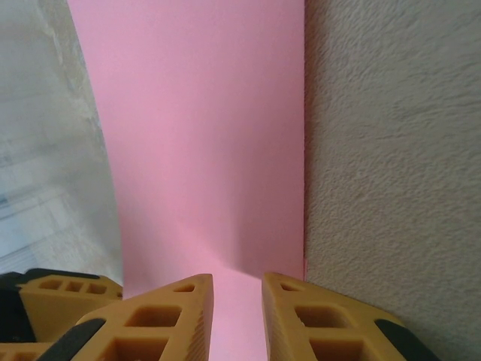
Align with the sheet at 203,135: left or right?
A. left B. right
A.
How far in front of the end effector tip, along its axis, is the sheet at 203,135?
17mm
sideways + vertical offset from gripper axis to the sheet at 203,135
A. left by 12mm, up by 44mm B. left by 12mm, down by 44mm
A.
